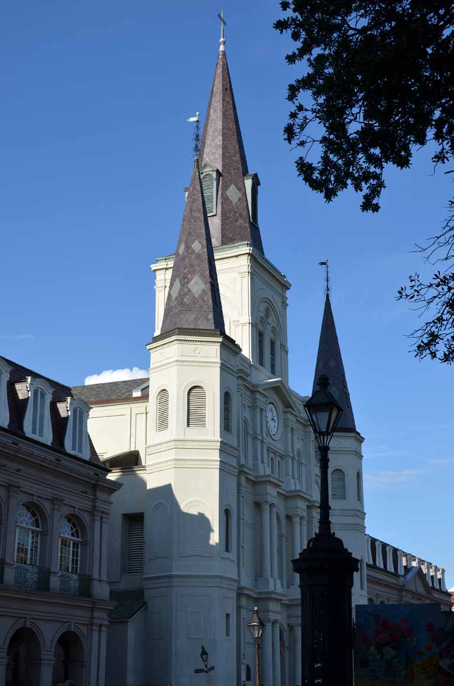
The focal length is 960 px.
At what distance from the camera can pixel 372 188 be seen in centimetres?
1412

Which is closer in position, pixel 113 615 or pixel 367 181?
pixel 367 181

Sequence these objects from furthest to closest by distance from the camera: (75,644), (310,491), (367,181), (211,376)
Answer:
(310,491) > (211,376) > (75,644) > (367,181)

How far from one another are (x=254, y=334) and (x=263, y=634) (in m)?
15.4

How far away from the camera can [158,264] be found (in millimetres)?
54938

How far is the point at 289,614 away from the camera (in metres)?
50.0

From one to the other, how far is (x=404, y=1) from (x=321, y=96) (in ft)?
5.55

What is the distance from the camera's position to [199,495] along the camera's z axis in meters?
42.8

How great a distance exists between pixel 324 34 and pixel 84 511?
25910 mm

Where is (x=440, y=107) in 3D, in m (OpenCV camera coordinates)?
(2.88, -3.18, 12.98)

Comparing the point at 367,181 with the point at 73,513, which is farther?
the point at 73,513

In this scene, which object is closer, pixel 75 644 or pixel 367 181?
pixel 367 181

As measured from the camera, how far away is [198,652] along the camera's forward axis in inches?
1587

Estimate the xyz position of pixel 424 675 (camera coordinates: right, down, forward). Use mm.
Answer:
(2391, 4026, 11641)

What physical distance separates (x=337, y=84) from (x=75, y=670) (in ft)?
90.0

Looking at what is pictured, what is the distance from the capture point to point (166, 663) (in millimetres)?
40250

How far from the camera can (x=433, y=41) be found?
12453 millimetres

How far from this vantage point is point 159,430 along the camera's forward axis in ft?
146

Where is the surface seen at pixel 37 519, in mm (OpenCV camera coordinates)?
(-6669, 6212, 33781)

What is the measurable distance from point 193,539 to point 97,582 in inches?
266

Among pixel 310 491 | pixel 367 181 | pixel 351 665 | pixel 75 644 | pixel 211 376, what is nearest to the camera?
pixel 351 665

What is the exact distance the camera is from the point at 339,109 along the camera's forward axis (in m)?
13.6

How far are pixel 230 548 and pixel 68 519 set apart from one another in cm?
1049
